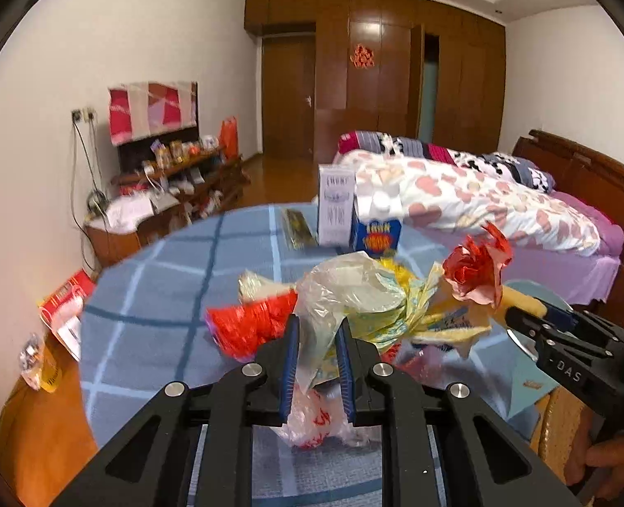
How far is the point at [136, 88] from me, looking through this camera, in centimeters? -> ~99.9 centimeters
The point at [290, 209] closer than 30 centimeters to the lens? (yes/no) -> no
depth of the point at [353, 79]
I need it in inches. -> ~104.6 inches
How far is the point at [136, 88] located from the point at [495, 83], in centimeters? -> ~408.5 centimeters
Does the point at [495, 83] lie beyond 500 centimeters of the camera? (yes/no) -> no
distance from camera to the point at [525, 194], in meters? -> ~1.027 meters
